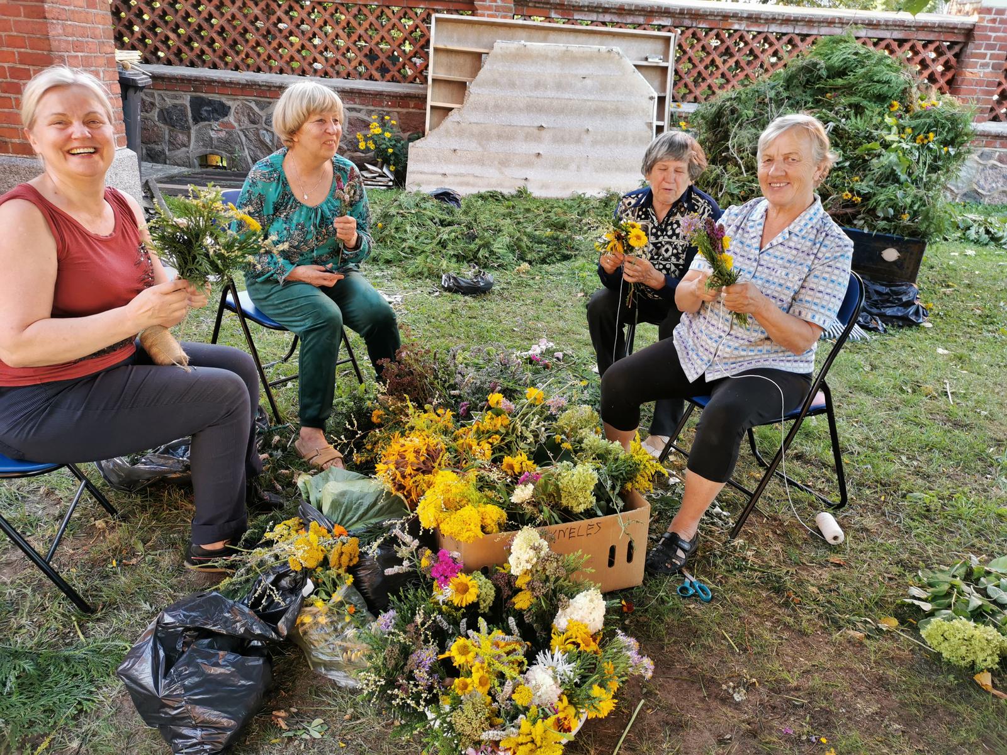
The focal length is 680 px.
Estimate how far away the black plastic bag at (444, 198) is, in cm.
731.2
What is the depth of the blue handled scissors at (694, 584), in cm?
258.8
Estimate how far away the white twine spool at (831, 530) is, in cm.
291.4
